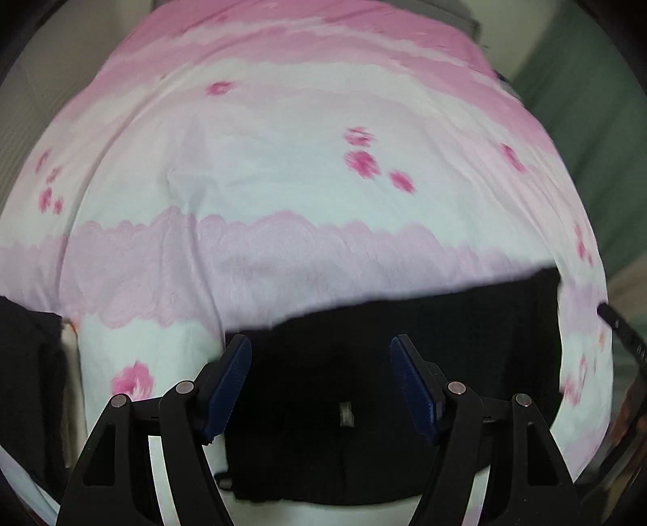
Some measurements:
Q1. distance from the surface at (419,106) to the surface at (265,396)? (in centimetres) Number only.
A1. 48.7

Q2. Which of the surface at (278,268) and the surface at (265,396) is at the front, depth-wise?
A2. surface at (265,396)

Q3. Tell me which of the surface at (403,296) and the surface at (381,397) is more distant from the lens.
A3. surface at (403,296)

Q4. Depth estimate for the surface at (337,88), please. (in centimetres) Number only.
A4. 32.5

